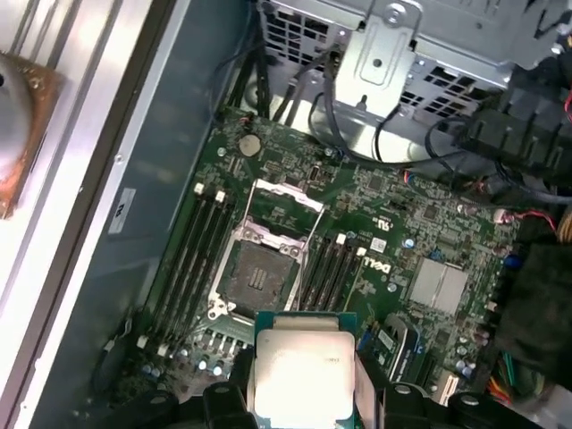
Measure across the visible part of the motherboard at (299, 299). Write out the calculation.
Physical span ≈ 31.0 cm
Edge pixels: (167, 251), (477, 365)
Apparent span = sqrt((477 - 167)^2 + (365 - 251)^2) = 330 px
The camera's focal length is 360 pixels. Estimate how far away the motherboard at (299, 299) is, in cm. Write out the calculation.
Distance from the camera = focal length * physical span / apparent span = 360 * 31.0 / 330 = 33.8 cm
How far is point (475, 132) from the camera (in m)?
0.260
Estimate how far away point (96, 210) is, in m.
0.183
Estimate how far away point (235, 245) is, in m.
0.332
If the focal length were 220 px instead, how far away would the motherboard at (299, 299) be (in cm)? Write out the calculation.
Distance from the camera = focal length * physical span / apparent span = 220 * 31.0 / 330 = 20.7 cm
